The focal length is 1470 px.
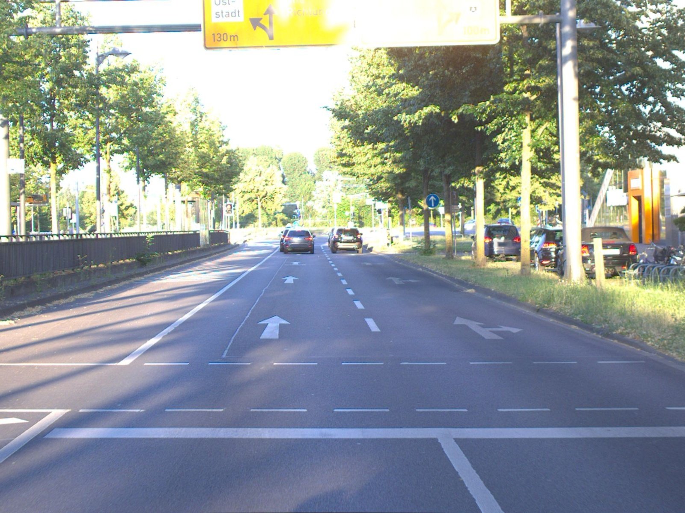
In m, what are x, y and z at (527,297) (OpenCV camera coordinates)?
(3.60, 0.78, 28.54)

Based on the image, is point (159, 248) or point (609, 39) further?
point (159, 248)

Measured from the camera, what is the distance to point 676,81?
1422 inches

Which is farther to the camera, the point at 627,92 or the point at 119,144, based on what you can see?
the point at 119,144

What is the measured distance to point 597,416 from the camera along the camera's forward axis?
38.0ft

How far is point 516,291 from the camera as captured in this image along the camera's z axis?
3076 centimetres

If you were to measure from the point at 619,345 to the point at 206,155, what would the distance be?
50265 millimetres

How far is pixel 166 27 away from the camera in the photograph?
31.5 m

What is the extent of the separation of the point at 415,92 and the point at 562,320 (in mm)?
21912

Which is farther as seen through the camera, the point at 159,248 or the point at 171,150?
the point at 171,150

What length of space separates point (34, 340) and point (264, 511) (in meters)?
11.8

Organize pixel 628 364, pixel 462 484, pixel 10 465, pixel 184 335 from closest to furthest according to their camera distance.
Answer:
pixel 462 484 → pixel 10 465 → pixel 628 364 → pixel 184 335

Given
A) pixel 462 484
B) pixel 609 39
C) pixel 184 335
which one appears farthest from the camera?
pixel 609 39

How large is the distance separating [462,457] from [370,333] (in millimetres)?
10418

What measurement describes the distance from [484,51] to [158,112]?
13.9 metres

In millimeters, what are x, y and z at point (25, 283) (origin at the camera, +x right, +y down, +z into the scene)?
(-6093, 512, 28097)

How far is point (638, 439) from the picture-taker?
10460 millimetres

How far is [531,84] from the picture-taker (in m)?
37.0

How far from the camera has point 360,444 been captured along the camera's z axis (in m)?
10.2

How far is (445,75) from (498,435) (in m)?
27.9

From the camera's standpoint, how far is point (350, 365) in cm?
1574

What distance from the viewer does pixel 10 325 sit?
2171cm

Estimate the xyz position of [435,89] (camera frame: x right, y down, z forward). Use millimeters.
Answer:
(2390, -4294, 37879)
